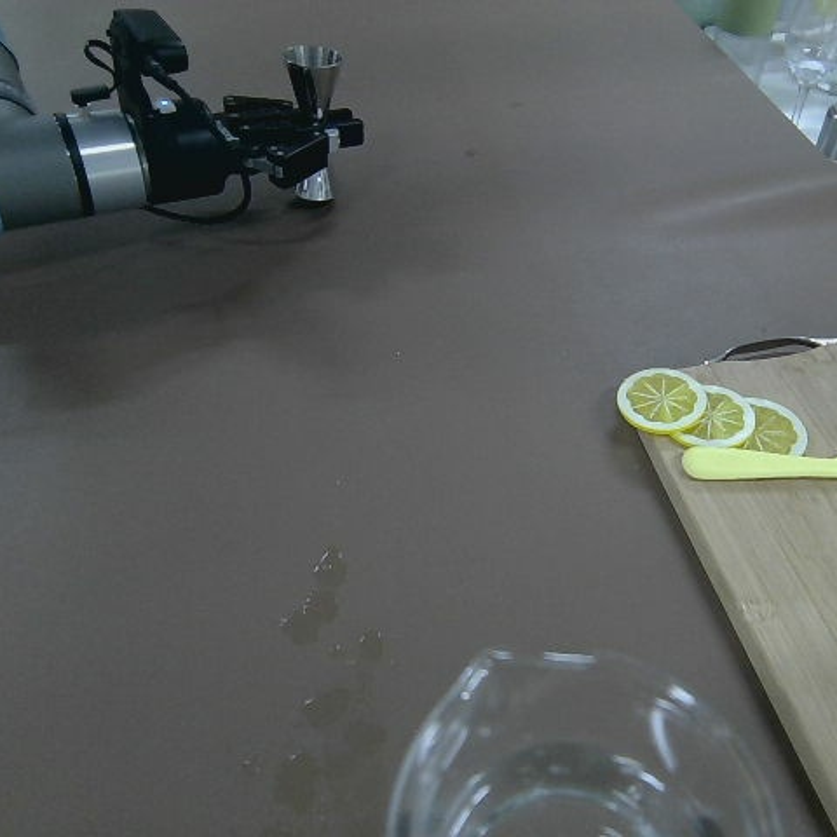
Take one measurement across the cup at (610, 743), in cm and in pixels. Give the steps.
Real size: about 16.4 cm
Edge pixels: (412, 743), (740, 743)
Size in pixels = 740 - 412 = 328 px
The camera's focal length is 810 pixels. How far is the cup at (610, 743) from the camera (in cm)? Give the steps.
Depth = focal length * real size / size in pixels = 810 * 16.4 / 328 = 40.5 cm
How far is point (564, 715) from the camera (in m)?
0.403
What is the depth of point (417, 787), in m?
0.386
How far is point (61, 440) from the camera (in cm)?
53.0
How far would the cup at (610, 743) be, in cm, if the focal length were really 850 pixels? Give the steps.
Depth = focal length * real size / size in pixels = 850 * 16.4 / 328 = 42.5 cm
